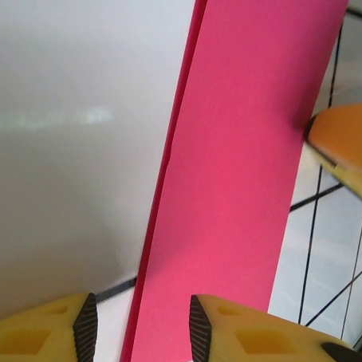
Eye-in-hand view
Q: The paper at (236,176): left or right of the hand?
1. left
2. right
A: 2.
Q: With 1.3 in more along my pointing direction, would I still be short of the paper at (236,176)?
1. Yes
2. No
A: 1.
